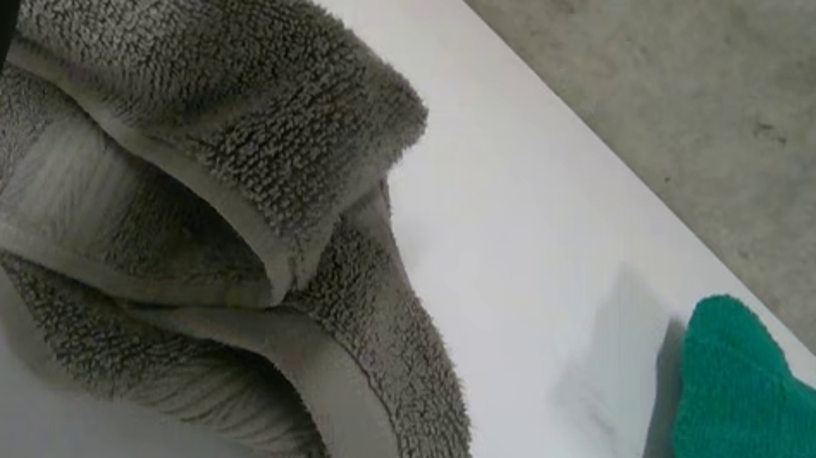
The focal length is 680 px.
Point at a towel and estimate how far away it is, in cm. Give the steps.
Location: (202, 111)
Edges: (151, 406), (323, 9)
Span in the image = sqrt((323 - 151)^2 + (406 - 9)^2) = 433 px
Physical span ≈ 11.8 cm
Distance = focal length * physical span / span in the image = 680 * 11.8 / 433 = 18.5 cm
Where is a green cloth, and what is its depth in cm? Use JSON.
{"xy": [760, 457], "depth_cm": 27.5}
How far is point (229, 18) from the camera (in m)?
0.186
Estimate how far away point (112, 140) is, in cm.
21.9
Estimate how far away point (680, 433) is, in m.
0.311
